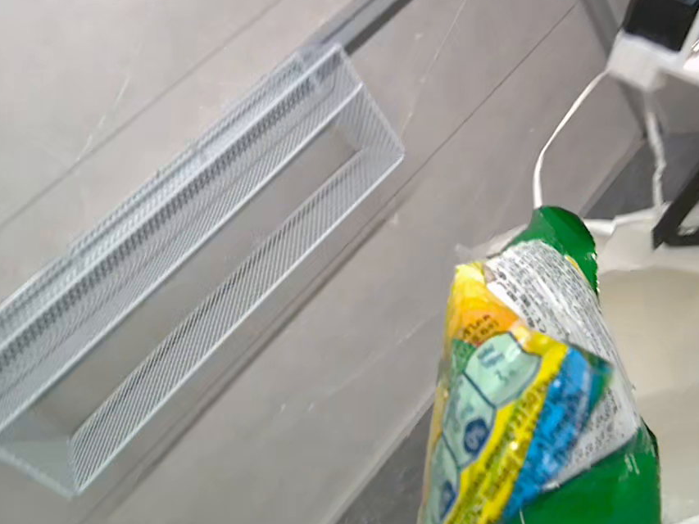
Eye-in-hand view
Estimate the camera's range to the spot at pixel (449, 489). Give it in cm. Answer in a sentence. The camera is separated from the spot at pixel (449, 489) by 7.8 cm.
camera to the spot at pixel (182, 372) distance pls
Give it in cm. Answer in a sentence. The spot at pixel (182, 372) has a depth from the camera of 54.2 cm.
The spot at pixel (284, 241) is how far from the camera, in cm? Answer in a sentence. The camera is separated from the spot at pixel (284, 241) by 61.3 cm.
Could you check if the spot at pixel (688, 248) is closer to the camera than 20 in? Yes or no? yes
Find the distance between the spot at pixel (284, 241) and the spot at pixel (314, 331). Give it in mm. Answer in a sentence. The segment joining the spot at pixel (284, 241) and the spot at pixel (314, 331) has a length of 137 mm.
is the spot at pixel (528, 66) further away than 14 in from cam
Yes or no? yes
